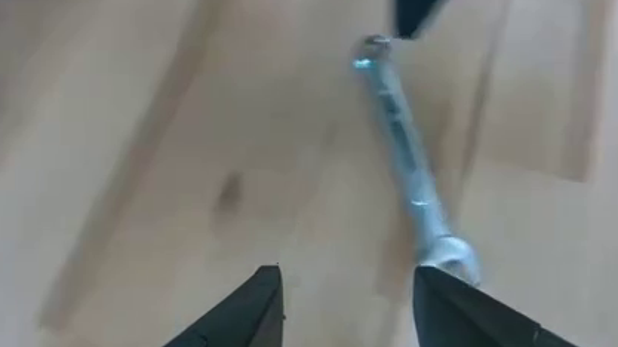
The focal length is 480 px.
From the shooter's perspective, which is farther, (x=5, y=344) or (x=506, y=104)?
(x=506, y=104)

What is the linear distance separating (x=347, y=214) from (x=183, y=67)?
9.5 centimetres

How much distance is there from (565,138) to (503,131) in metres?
0.024

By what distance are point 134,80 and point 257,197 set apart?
0.076 metres

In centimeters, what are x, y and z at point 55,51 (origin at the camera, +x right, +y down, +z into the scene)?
(-11.1, -5.3, 21.2)

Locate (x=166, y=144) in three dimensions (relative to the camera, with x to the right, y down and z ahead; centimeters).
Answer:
(-5.6, -1.1, 19.1)

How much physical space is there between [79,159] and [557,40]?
0.203 meters

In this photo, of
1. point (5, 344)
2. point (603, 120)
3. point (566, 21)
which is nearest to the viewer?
point (5, 344)

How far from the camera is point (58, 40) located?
214 millimetres

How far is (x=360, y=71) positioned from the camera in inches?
7.96

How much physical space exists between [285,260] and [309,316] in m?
0.022

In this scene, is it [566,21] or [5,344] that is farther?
[566,21]

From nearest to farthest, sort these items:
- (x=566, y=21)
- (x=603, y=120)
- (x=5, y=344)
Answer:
(x=5, y=344) < (x=603, y=120) < (x=566, y=21)

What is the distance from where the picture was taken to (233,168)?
0.608 ft

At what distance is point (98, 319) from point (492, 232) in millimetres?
142

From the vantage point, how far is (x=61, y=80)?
205 millimetres

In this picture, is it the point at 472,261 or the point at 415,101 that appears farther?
the point at 415,101

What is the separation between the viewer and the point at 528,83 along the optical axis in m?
0.197

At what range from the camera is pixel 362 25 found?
21.2 cm

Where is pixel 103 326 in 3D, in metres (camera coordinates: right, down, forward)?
(-0.071, 0.053, 0.161)

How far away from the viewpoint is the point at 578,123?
0.189m

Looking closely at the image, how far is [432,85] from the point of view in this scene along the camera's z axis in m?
0.198

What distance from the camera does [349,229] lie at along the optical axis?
174 mm
